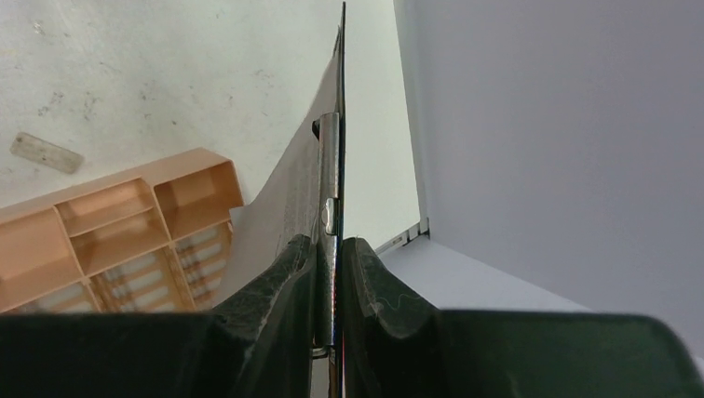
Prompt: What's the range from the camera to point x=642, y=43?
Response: Approximately 16.6 inches.

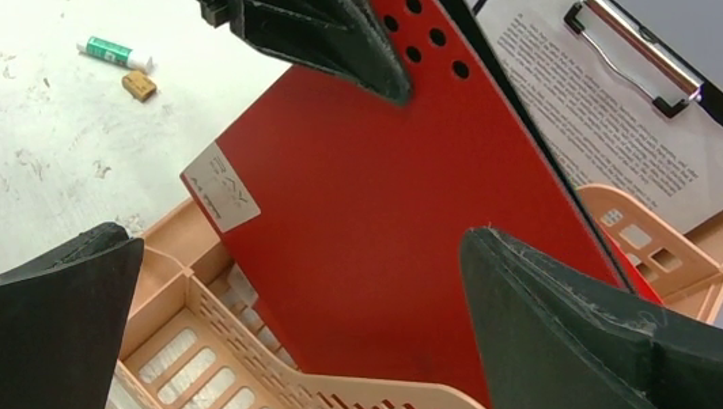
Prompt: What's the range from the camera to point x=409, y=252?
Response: Approximately 12.5 inches.

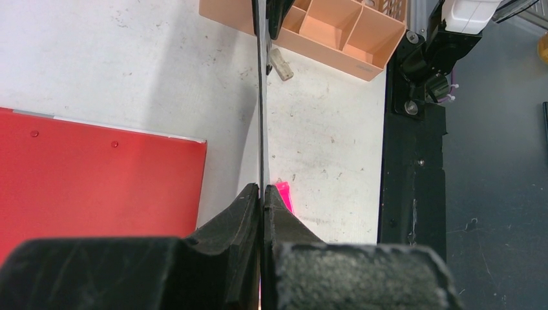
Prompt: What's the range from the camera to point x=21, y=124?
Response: Approximately 13.0 inches.

